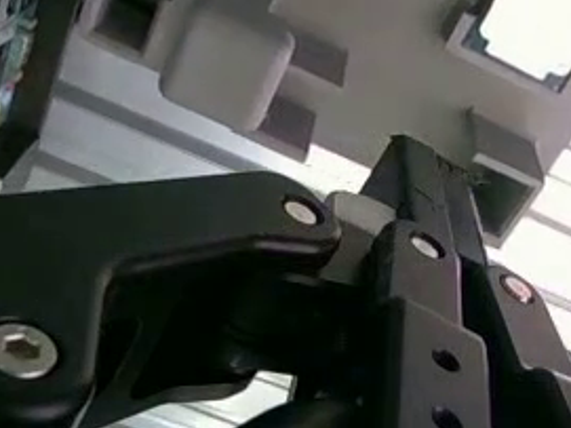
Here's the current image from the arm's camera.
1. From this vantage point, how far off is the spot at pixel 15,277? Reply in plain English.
I'd say 0.080m.
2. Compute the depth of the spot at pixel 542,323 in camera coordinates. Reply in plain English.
The camera is 0.117m from the spot at pixel 542,323.
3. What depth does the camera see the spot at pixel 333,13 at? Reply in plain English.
Estimated at 0.352m.
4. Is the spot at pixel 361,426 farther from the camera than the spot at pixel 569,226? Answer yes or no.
no
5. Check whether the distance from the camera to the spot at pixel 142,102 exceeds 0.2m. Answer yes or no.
yes
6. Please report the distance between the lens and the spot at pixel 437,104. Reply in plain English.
Estimated at 0.366m.
